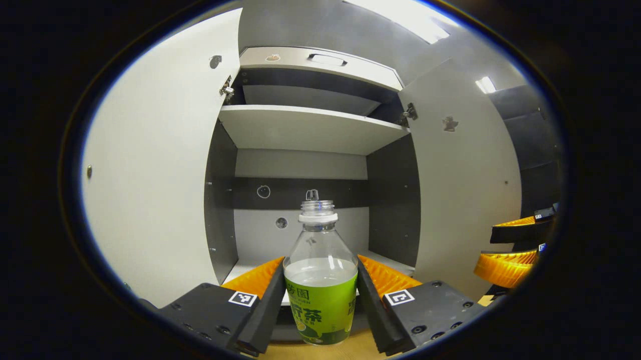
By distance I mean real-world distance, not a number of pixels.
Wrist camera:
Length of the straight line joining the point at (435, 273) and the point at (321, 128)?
511 mm

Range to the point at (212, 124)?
228 mm

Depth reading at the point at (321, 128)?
396 mm

